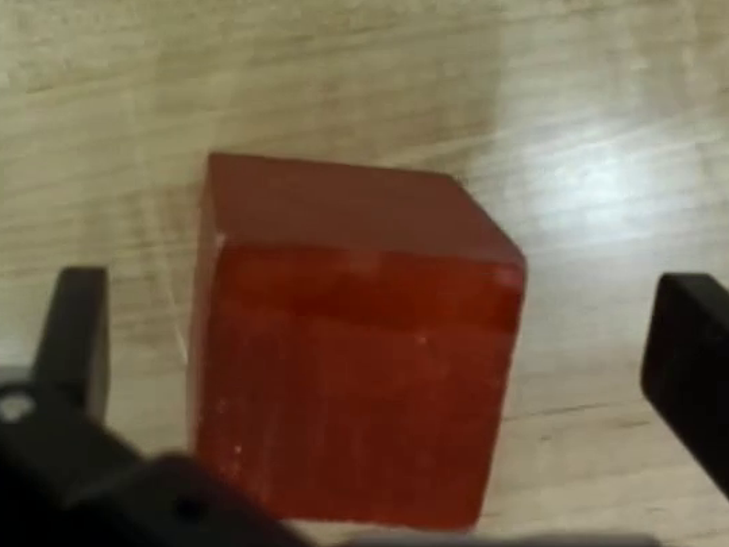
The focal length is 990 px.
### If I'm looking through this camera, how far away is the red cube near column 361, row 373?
0.162 m

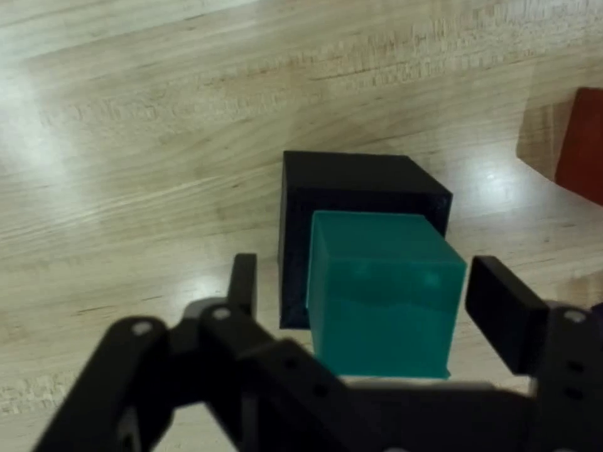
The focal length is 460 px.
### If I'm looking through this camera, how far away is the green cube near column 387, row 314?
0.144 m

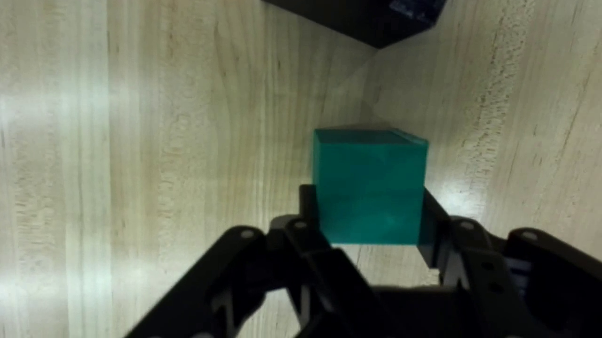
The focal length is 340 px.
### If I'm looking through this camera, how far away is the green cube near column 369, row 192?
0.144 m

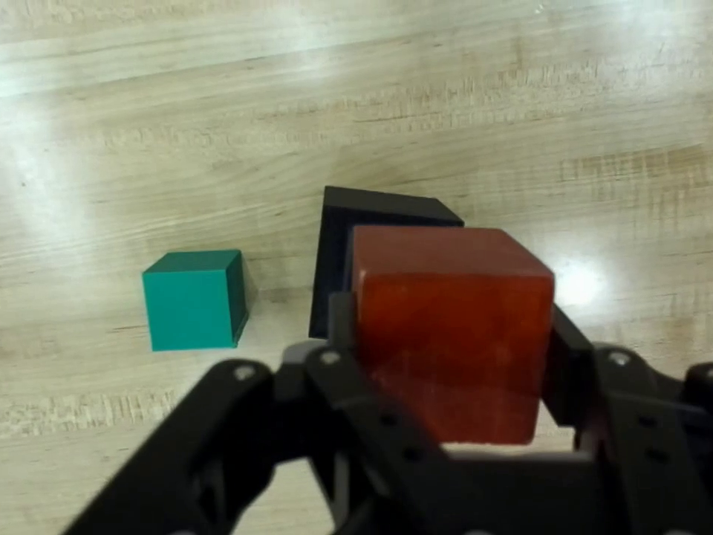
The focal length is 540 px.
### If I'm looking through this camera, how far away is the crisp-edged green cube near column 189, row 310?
0.284 m

